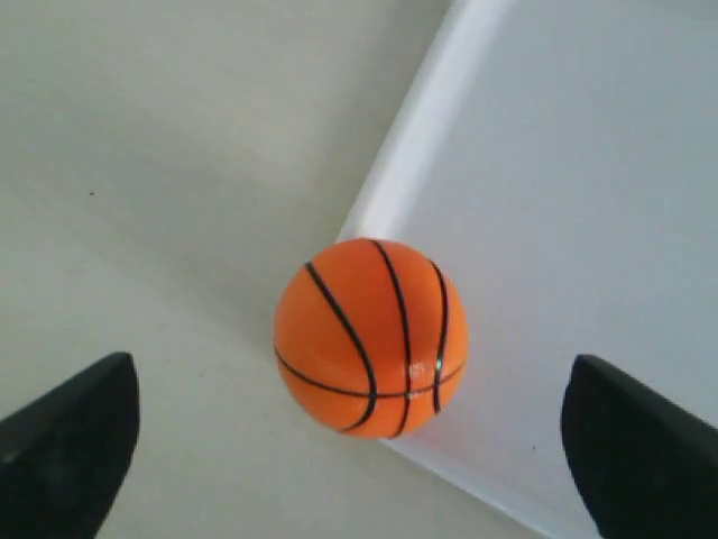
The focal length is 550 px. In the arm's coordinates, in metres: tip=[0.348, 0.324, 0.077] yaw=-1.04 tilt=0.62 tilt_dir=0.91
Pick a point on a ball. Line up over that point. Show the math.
Ball: at (370, 338)
Where the gripper would land: (375, 390)
Gap right in the image: about 0.000 m
Gap up in the image: about 0.013 m
Image right, in the arm's axes = (cos(yaw), sin(yaw)) = (cos(-1.04), sin(-1.04)) = (0.506, -0.862)
Image up, in the arm's axes = (-sin(yaw), cos(yaw)) = (0.862, 0.506)
Move = gap right * image right + gap up * image up = 0.000 * (0.506, -0.862) + 0.013 * (0.862, 0.506) = (0.011, 0.007) m
New position = tip + move = (0.348, 0.324) + (0.011, 0.007) = (0.359, 0.331) m
Length of the move = sqrt(0.011^2 + 0.007^2) = 0.013 m
Lined up already (within 0.02 m)? 0.013 < 0.02, so yes
